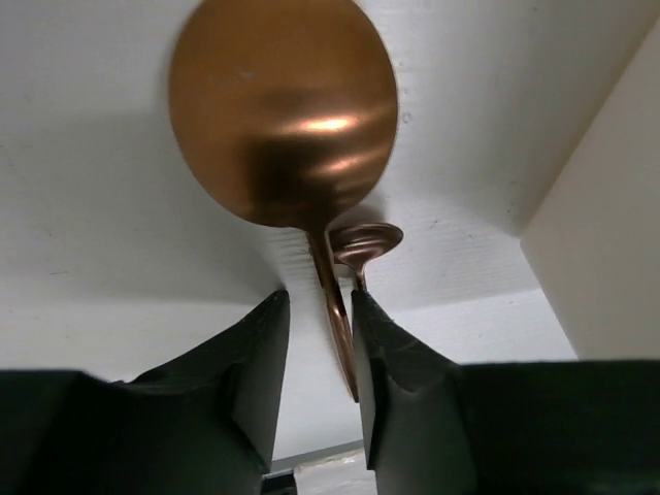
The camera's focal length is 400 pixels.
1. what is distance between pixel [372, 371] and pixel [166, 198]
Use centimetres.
About 7.0 centimetres apart.
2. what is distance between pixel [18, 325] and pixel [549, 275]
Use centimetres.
About 17.5 centimetres apart.
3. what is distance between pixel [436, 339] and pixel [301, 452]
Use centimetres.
About 14.9 centimetres apart.
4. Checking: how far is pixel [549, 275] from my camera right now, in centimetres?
About 13.6 centimetres from the camera.
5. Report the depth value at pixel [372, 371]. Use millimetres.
Maybe 74 millimetres.
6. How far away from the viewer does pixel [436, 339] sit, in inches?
Estimated at 8.1 inches.
